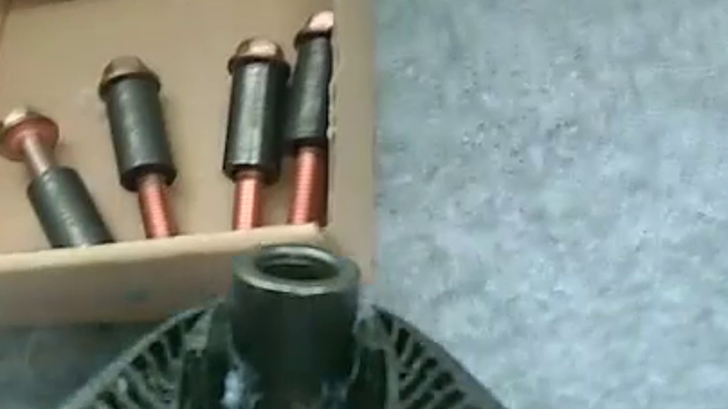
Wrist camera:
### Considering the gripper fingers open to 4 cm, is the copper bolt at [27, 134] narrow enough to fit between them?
yes

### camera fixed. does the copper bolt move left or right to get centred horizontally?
right

